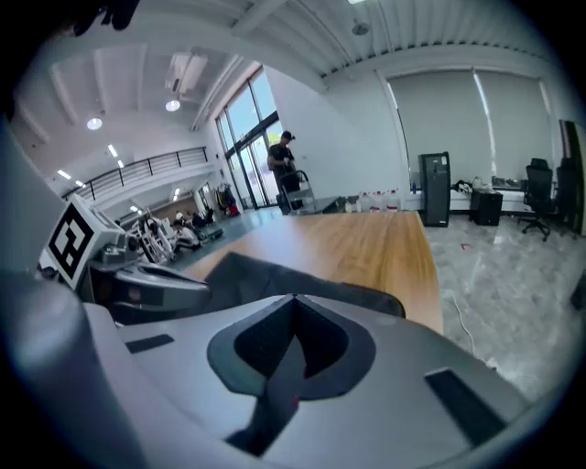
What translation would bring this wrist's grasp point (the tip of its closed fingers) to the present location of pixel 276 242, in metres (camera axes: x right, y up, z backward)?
(-0.090, -0.013, -0.604)

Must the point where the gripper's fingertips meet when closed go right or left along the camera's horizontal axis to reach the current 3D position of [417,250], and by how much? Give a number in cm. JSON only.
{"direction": "right", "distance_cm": 38.4}

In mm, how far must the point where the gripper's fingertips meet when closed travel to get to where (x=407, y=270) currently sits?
361

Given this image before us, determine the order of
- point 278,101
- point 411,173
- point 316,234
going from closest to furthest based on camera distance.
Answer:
point 316,234
point 411,173
point 278,101

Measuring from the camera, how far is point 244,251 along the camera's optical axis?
0.71 m

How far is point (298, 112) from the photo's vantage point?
2582 mm

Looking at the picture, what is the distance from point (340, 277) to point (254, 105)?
5.27m

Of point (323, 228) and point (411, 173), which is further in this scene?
point (411, 173)

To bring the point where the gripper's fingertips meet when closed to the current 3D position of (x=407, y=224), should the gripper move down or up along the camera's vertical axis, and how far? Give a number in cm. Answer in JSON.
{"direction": "up", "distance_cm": 7.3}

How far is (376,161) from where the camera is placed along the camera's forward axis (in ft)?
7.16

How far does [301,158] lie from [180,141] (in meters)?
5.84

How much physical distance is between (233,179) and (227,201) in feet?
3.43

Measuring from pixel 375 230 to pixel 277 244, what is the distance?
1.506ft

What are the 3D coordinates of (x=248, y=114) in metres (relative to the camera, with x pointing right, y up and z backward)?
(-1.563, 3.814, -3.680)

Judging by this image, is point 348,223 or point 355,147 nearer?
point 348,223

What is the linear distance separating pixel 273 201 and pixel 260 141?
207.4cm

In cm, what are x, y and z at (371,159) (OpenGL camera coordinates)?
(140.8, 130.0, -222.5)

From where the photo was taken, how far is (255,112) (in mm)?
3507

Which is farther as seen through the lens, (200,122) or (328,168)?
(200,122)

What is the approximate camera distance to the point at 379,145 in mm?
2023

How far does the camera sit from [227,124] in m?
4.33

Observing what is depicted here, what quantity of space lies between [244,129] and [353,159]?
3987mm

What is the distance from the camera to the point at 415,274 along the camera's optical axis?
276mm

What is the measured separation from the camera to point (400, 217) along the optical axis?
57.2 cm

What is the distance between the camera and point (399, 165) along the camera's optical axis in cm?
195.4

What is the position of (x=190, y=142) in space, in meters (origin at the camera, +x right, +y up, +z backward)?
(-4.755, 3.964, -4.755)

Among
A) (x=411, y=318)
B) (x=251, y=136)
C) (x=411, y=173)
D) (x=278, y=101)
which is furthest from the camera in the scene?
(x=251, y=136)
